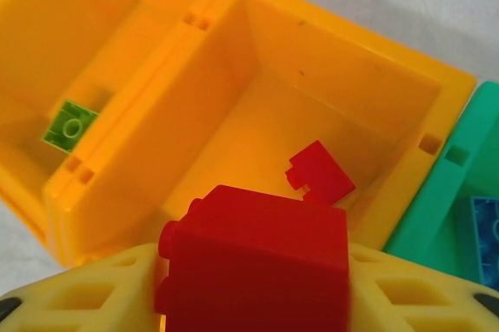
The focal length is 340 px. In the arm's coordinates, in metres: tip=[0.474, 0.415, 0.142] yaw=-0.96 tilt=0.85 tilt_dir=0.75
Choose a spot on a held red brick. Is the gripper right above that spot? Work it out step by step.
Held red brick: pixel (256, 265)
Going straight down, the gripper lands at: (243, 260)
Offset right in the image ≈ 0.006 m
Offset up in the image ≈ -0.002 m
Image right, in the arm's axes = (cos(yaw), sin(yaw)) = (cos(-0.96), sin(-0.96)) = (0.574, -0.819)
Image up, in the arm's axes = (-sin(yaw), cos(yaw)) = (0.819, 0.574)
Move = offset right * image right + offset up * image up = 0.006 * (0.574, -0.819) + (-0.002) * (0.819, 0.574) = (0.002, -0.006) m
Goal = tip + move = (0.474, 0.415) + (0.002, -0.006) = (0.476, 0.409) m
Distance to move = sqrt(0.002^2 + (-0.006)^2) = 0.006 m
Lined up (within 0.02 m)? 0.006 < 0.02, so yes
